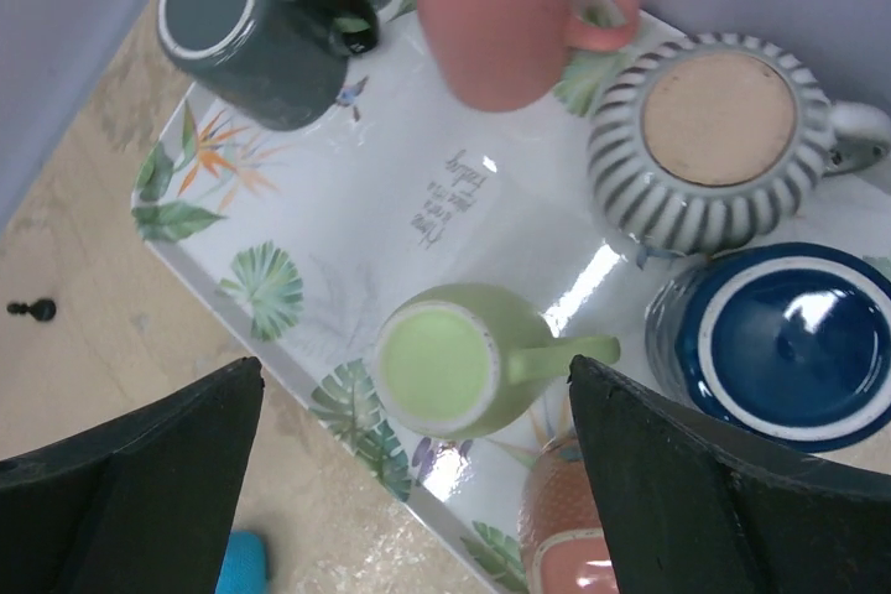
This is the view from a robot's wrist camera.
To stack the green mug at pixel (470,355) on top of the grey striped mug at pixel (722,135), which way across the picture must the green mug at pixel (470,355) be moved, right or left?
Right
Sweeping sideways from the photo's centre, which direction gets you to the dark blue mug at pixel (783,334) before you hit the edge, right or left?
Right
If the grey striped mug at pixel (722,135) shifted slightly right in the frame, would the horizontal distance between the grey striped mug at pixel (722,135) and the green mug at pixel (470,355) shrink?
No
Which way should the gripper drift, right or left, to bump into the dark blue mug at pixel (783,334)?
Right
